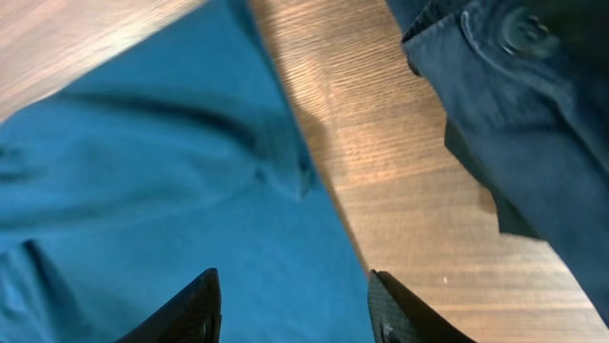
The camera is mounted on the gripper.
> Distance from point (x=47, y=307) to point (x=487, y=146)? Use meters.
0.566
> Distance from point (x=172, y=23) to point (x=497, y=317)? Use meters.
0.341
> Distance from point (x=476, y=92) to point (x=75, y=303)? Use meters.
0.532
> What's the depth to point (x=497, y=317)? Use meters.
0.242
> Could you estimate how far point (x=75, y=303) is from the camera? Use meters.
0.422
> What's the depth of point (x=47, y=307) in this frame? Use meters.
0.428
